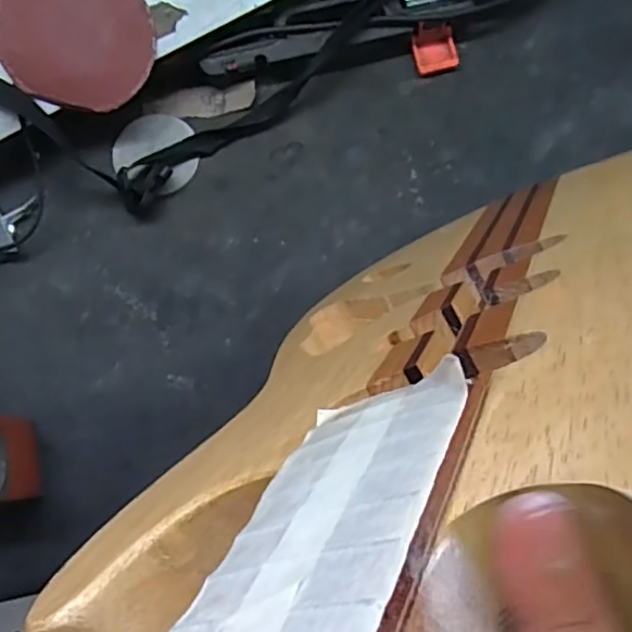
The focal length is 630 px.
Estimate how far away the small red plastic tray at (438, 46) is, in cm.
54.9
